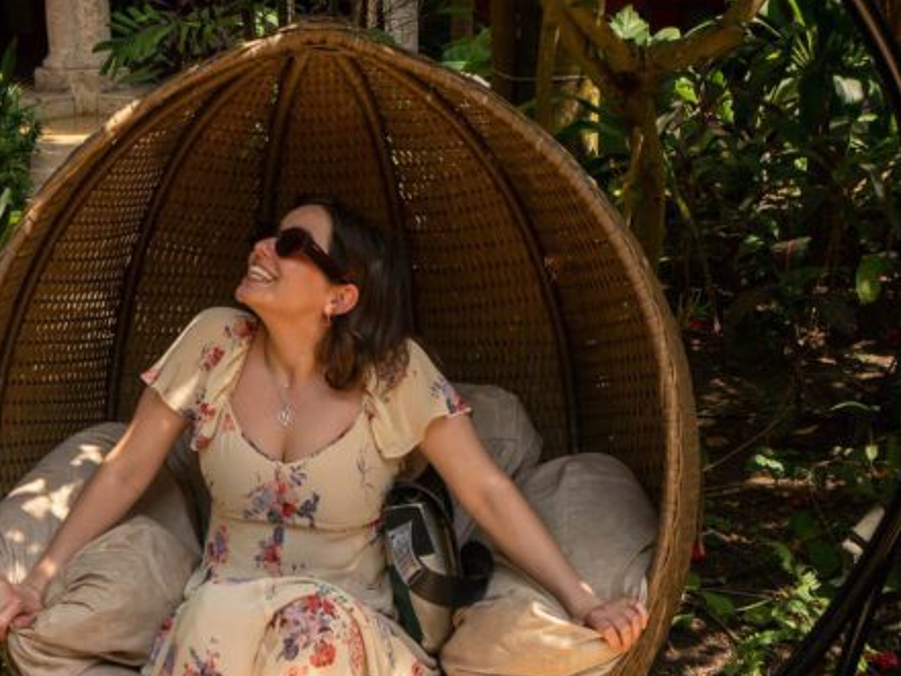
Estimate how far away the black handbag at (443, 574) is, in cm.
267.6
